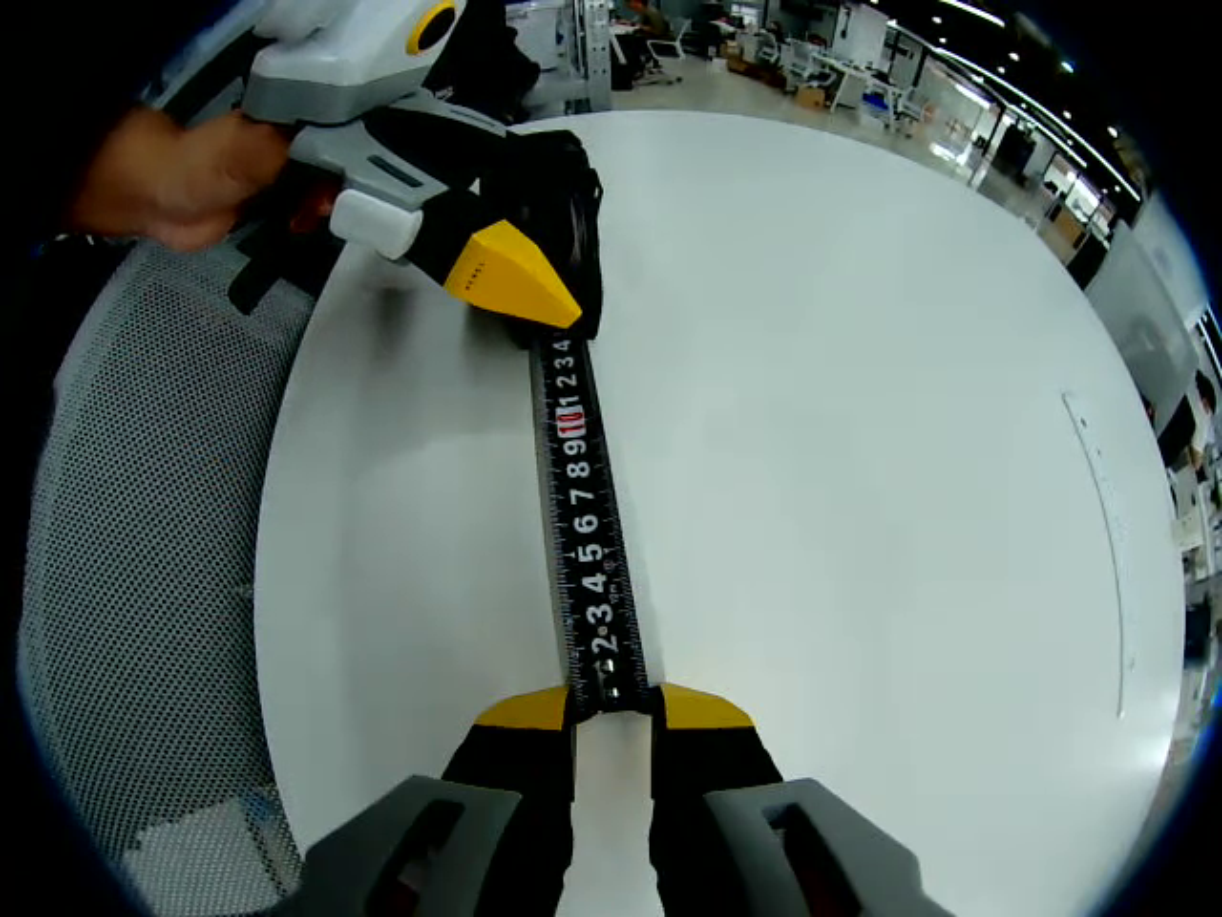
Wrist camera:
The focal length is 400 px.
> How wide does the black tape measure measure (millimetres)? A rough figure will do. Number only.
23
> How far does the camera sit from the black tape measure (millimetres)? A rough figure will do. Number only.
118
